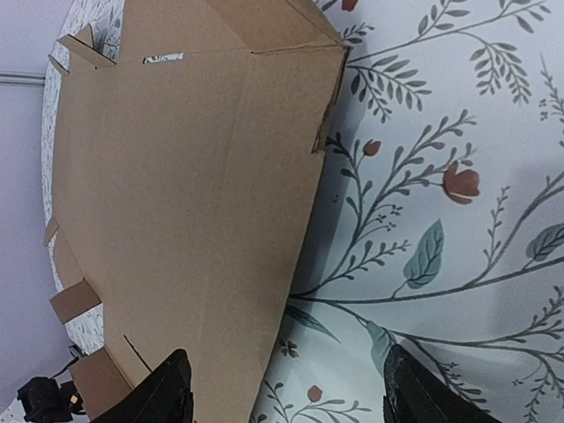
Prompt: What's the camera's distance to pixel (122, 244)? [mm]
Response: 227 millimetres

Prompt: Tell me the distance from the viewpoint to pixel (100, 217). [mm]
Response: 257 millimetres

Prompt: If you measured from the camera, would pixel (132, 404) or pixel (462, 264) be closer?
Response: pixel (132, 404)

